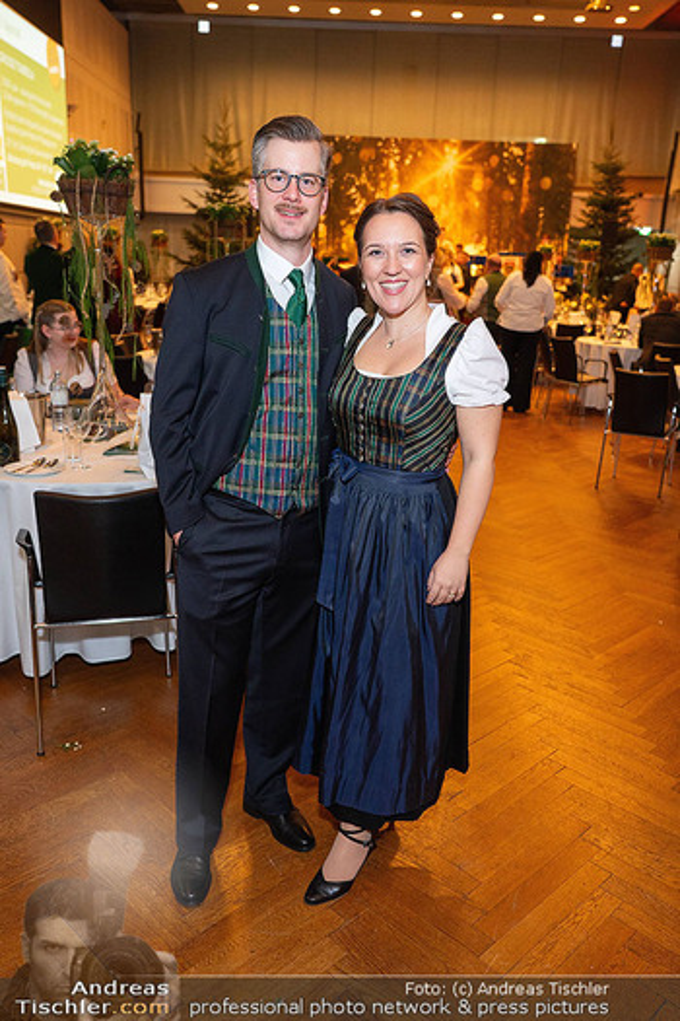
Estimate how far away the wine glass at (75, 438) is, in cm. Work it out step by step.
Opposite edges: (71, 407), (75, 469)
Physical span ≈ 24.4 cm
Apparent span = √((75 - 71)² + (469 - 407)²) = 62 px
Focal length ≈ 820 px
Distance = focal length × physical span / apparent span = 820 × 24.4 / 62 = 322.7 cm
